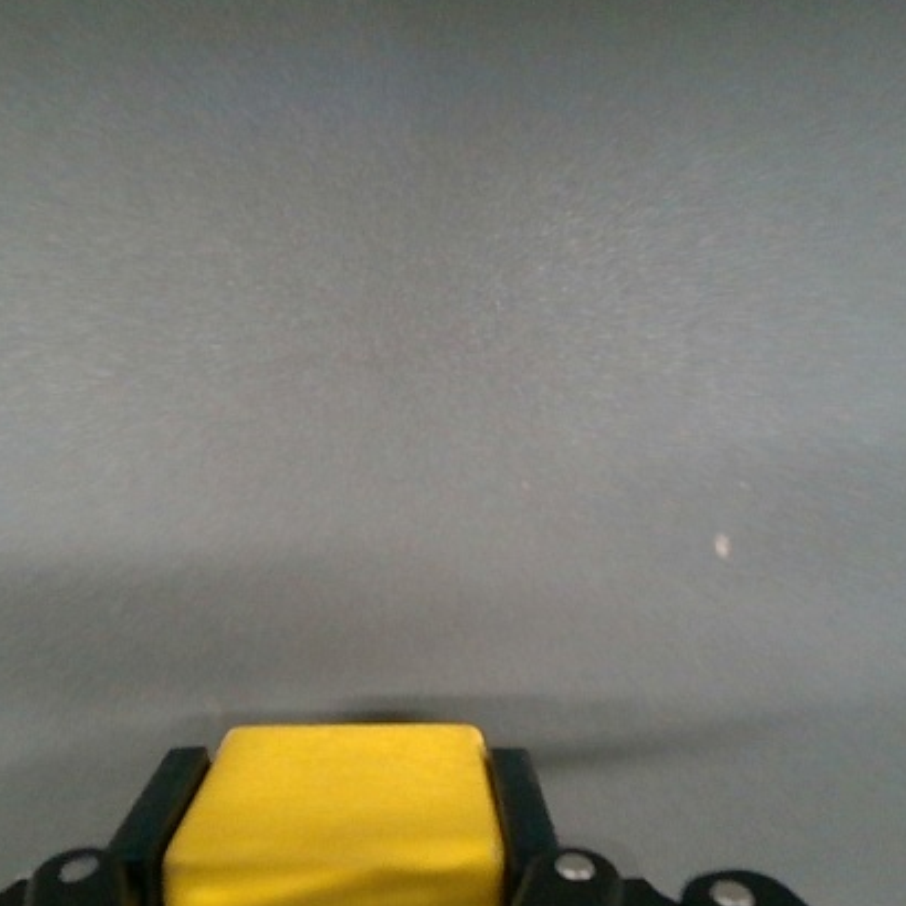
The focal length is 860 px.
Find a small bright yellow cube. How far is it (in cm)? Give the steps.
Pixel: (332, 862)
Endpoints: (164, 877), (500, 877)
Size in pixels = 500 − 164 = 336 px
Physical size ≈ 4.8 cm
Depth = focal length × physical size / size in pixels = 860 × 4.8 / 336 = 12.3 cm
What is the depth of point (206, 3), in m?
0.180
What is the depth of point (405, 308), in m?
0.187
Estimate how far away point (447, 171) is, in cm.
18.4
